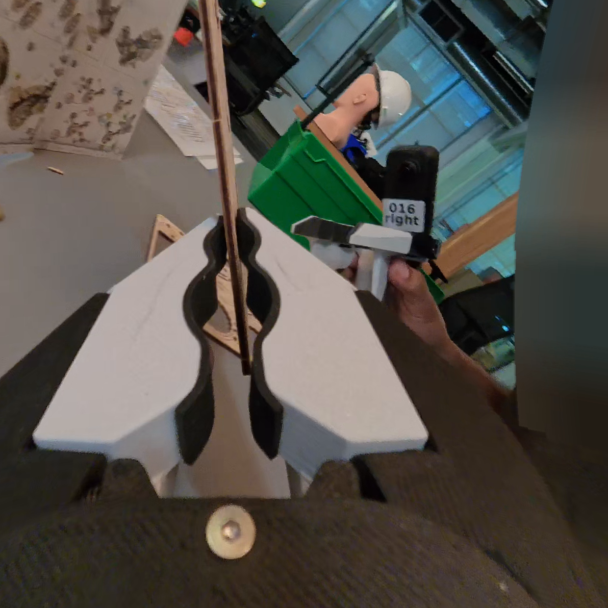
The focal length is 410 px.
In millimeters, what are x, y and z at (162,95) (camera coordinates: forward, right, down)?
(477, -183, -275)

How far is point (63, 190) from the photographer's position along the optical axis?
0.685 feet

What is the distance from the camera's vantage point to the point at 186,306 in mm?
88

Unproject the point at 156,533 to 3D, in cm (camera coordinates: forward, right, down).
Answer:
(5.2, -1.9, 2.7)

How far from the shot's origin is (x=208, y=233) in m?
0.113

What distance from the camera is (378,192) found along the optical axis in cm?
176.7

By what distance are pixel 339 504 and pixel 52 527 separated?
0.036 metres

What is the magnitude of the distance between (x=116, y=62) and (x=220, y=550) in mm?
273

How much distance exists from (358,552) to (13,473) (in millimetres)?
48

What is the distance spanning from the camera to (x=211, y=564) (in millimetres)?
51

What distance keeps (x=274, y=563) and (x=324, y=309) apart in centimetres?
5.1

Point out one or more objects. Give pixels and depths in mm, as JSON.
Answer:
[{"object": "thin wooden parts sheet", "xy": [208, 17], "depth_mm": 94}]

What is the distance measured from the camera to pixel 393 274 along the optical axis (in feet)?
1.110

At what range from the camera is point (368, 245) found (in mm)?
281

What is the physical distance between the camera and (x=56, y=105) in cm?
20.3
